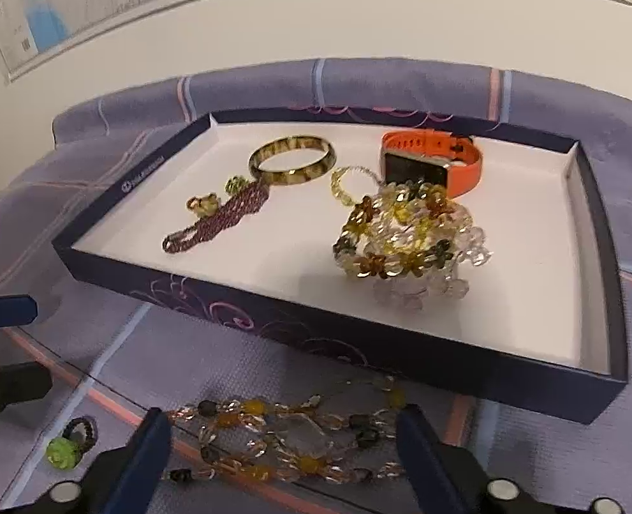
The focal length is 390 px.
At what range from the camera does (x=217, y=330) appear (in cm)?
17.6

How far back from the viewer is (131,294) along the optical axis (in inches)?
7.83

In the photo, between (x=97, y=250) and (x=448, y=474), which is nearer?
(x=448, y=474)

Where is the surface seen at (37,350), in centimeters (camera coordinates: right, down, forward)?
(-16.3, 5.0, 18.3)

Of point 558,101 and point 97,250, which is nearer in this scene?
point 97,250

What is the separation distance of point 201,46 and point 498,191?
0.361m

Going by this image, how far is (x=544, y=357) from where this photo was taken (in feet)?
0.454

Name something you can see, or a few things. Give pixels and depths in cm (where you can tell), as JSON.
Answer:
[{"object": "amber bead necklace", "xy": [286, 442]}, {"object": "shallow dark box", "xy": [343, 346], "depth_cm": 14.4}, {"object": "gold bangle", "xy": [293, 161]}, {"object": "orange watch", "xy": [432, 161], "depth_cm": 21.3}, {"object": "green bead ring", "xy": [68, 444]}, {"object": "purple bead bracelet", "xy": [215, 218]}]

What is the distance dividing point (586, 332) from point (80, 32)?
650mm

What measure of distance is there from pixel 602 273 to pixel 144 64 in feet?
1.738

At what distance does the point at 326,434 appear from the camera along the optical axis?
13.1 cm

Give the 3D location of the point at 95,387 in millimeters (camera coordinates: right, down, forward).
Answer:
(-106, 60, 159)

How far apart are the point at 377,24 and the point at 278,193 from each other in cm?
20.8

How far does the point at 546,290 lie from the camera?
164 millimetres

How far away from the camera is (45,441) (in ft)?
0.449

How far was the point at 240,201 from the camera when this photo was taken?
24.7 cm

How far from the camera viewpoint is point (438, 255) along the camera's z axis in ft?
0.549

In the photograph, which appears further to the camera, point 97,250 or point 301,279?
point 97,250
